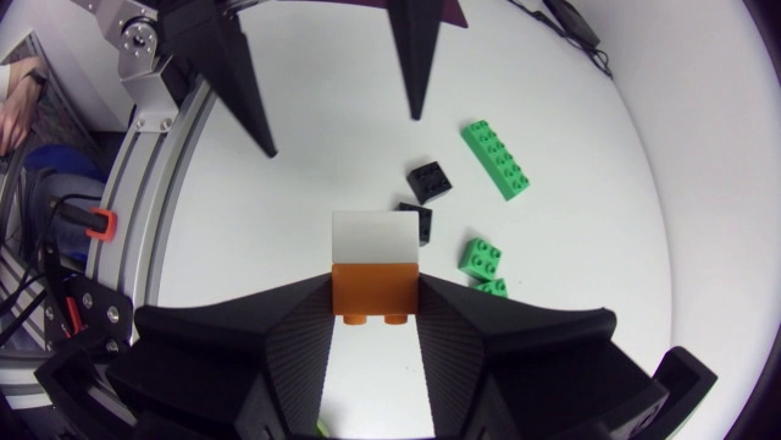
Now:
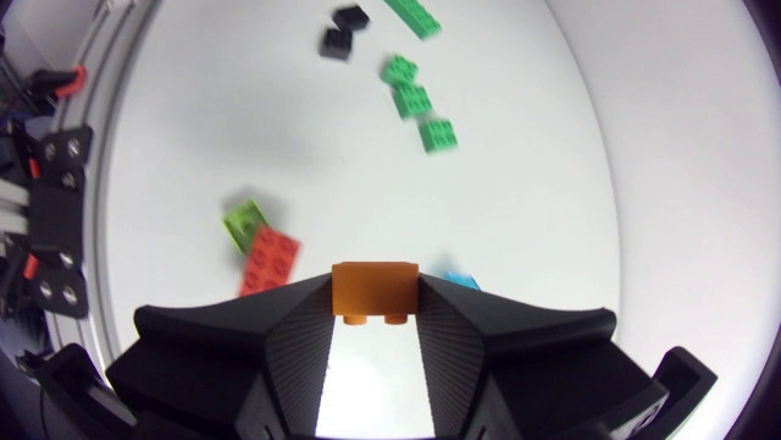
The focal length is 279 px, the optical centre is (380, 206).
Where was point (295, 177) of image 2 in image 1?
[357, 386]
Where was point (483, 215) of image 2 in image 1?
hidden
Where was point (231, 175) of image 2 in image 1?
hidden
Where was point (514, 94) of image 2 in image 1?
[594, 248]
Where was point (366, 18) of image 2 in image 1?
[446, 185]
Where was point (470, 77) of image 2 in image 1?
[553, 242]
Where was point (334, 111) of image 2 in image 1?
hidden
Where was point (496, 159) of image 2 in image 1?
hidden
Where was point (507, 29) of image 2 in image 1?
[590, 155]
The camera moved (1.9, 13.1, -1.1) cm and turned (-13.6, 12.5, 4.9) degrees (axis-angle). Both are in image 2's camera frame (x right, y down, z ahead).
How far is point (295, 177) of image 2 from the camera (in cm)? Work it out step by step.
Match in image 1: (357, 386)
Lens distortion: too large to triangulate
Depth: about 23.6 cm
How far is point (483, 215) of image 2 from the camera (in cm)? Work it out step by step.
Match in image 1: hidden, so can't triangulate
Depth: about 30.8 cm
